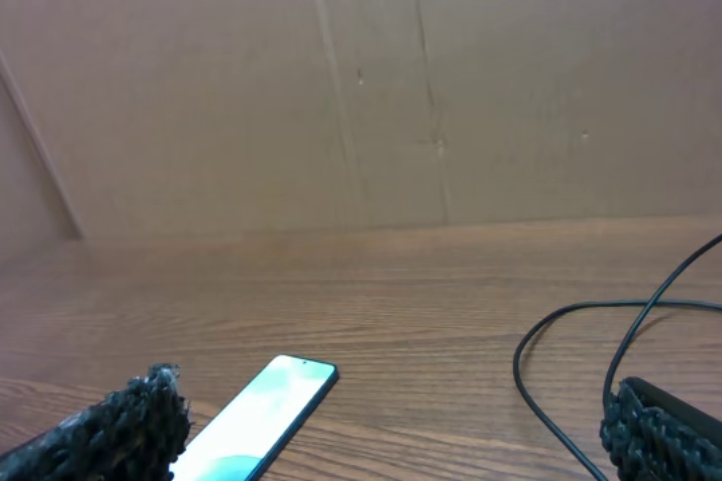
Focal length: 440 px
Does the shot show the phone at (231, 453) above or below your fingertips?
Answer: below
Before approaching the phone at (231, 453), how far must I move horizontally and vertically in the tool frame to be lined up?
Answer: 13.2 cm left / 21.1 cm down
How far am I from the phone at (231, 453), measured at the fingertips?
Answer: around 29.4 cm
